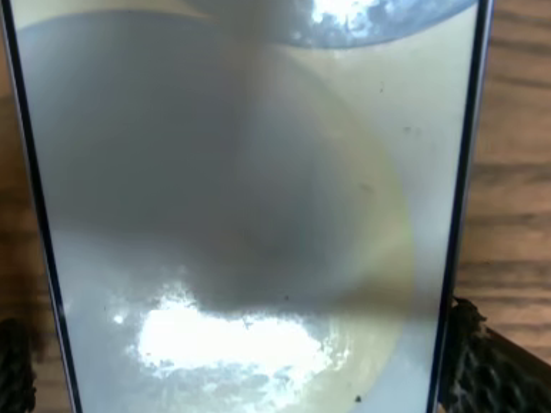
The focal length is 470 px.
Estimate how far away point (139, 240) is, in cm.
8.4
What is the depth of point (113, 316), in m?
0.088
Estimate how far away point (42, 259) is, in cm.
9.2
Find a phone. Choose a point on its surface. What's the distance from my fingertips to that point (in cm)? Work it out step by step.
Where the fingertips would meet: at (216, 344), depth: about 9.5 cm
Phone: at (246, 57), depth: about 7.3 cm
Ahead = object depth - fingertip depth = 7.3 - 9.5 = -2.2 cm
Right of the fingertips: about 0.5 cm
Down from the fingertips: about -5.3 cm
Total distance = sqrt(ahead^2 + right^2 + down^2) = sqrt((-2.2)^2 + 0.5^2 + (-5.3)^2) = 5.8 cm
